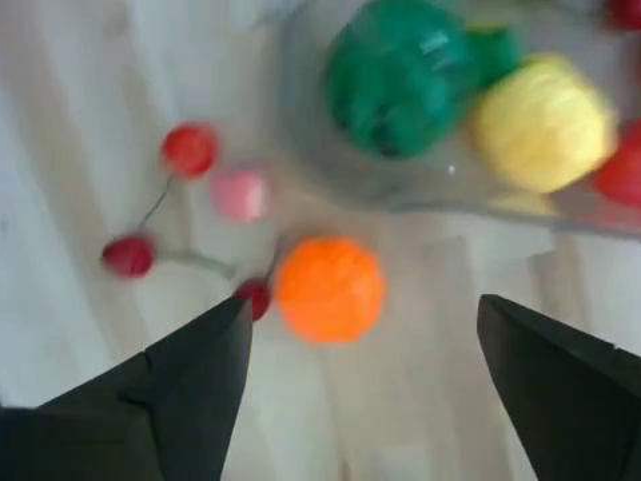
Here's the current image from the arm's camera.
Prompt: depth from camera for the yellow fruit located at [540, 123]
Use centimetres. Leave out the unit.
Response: 16.2

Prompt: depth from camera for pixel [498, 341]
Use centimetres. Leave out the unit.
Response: 9.5

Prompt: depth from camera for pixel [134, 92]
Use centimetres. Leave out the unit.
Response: 21.3

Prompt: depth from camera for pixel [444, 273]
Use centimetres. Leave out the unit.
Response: 22.6

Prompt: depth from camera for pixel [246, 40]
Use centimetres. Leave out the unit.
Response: 20.6

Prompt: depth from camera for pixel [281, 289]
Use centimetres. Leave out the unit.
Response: 20.2

